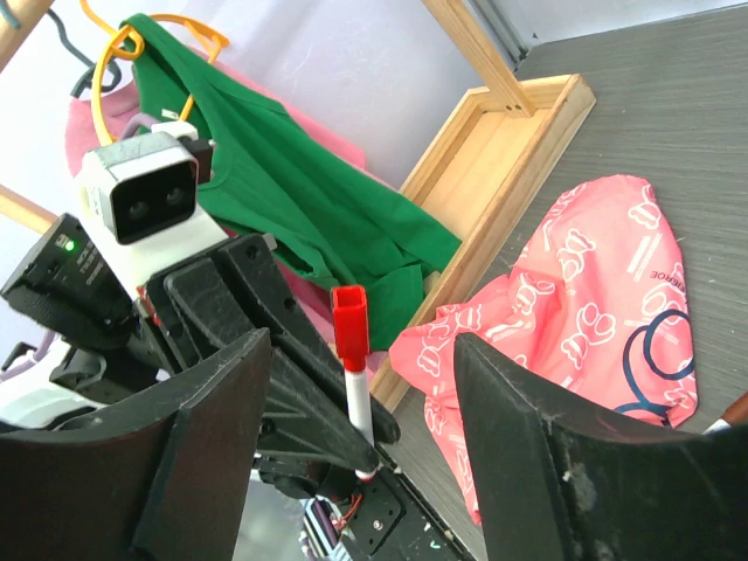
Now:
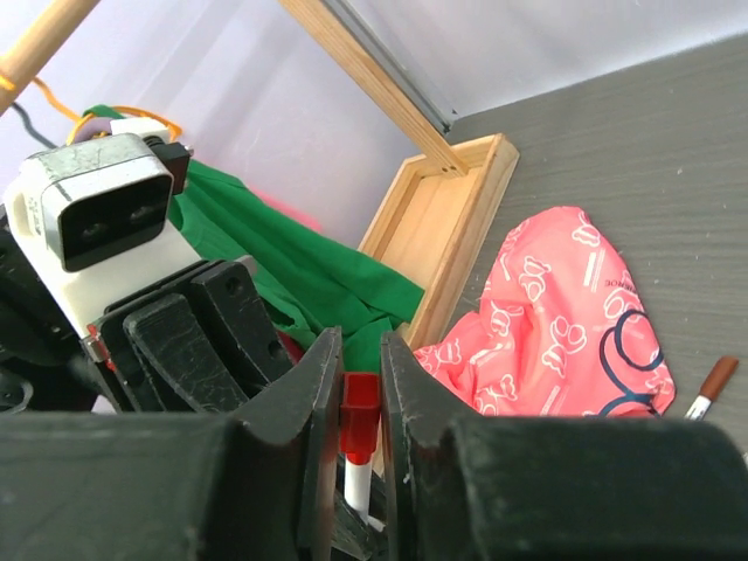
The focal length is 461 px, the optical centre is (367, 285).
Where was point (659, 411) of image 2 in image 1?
[673, 424]
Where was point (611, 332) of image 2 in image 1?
[643, 331]
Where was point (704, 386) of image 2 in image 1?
[729, 409]
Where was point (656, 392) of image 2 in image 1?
[674, 404]
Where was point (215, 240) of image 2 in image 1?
[245, 174]
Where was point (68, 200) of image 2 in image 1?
moved
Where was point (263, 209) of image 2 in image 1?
[302, 140]
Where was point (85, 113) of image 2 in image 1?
[121, 25]
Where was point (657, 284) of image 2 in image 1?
[711, 284]
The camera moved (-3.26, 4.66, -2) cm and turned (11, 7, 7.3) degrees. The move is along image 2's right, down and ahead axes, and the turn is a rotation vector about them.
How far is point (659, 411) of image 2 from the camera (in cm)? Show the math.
In image 1: (673, 424)
Lens distortion: small
With the camera's turn undone = (673, 424) rotated by (-11, -7, -7.3) degrees = (635, 475)
Parallax in y = 475 - 411 = 64 px
Pixels from centre = 475 - 285 = 190 px
Depth = (focal length × move down - pixels from centre × move ahead) / parallax = (461 × 4.66 - 190 × (-2)) / 64 = (2148.26 - (-380)) / 64 = 2528.26 / 64 = 39.5 cm
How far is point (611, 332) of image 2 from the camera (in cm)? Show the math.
In image 1: (643, 331)
Lens distortion: small
With the camera's turn undone = (643, 331) rotated by (-11, -7, -7.3) degrees = (587, 386)
Parallax in y = 386 - 332 = 54 px
Pixels from centre = 386 - 285 = 101 px
Depth = (focal length × move down - pixels from centre × move ahead) / parallax = (461 × 4.66 - 101 × (-2)) / 54 = (2148.26 - (-202)) / 54 = 2350.26 / 54 = 43.5 cm
